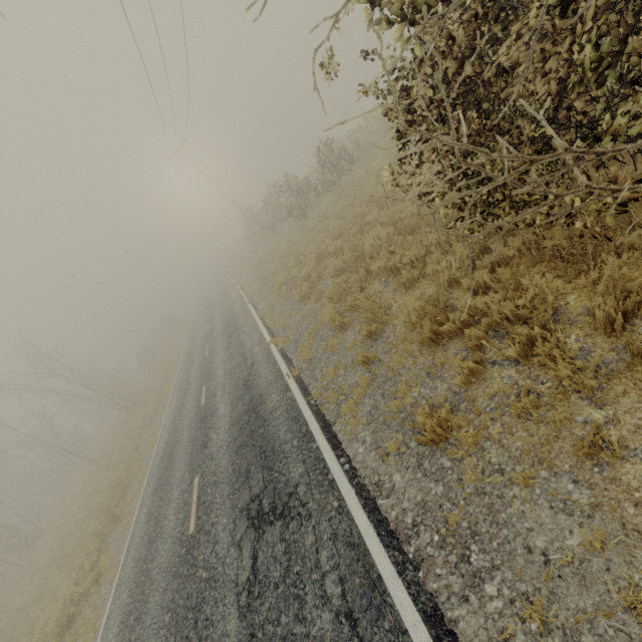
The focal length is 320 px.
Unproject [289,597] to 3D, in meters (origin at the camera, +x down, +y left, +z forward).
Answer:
(3.55, 0.41, 4.12)

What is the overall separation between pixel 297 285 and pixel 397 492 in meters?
10.6

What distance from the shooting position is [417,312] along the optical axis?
557 cm

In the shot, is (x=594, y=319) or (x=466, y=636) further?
(x=594, y=319)

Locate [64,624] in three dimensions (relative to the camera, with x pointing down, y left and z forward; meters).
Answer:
(9.10, 7.68, 9.62)

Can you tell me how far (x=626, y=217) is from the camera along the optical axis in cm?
399

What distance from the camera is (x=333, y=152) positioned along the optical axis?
1931 cm

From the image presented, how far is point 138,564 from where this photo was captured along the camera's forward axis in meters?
8.06

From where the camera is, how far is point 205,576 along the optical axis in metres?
5.64

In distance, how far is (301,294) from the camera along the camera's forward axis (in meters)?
11.6

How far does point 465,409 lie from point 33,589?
21.8m

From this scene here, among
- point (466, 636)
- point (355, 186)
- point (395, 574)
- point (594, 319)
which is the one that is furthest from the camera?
point (355, 186)

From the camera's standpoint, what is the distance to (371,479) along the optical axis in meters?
4.54

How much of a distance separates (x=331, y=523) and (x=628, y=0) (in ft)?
19.7

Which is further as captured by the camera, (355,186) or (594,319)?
(355,186)

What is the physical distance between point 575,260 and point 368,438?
3.78 m

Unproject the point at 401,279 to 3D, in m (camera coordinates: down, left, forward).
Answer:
(-0.90, -1.74, 6.92)

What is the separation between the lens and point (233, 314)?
1981 cm

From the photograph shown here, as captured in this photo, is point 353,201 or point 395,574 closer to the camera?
point 395,574

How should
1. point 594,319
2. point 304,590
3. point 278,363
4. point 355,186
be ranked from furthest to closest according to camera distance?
1. point 355,186
2. point 278,363
3. point 304,590
4. point 594,319

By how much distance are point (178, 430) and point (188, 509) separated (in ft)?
18.5
